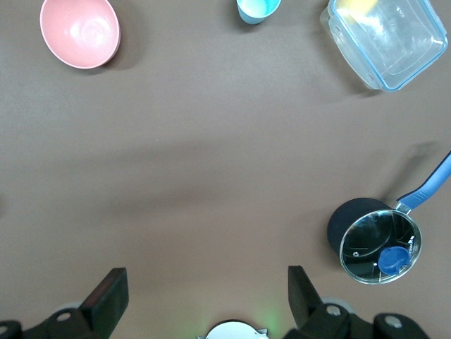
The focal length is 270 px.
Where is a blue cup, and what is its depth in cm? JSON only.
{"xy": [254, 10], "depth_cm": 49.7}
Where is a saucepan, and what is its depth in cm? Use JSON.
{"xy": [375, 238], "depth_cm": 58.6}
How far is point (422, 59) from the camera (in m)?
0.503
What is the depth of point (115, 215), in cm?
62.2
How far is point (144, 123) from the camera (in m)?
0.571
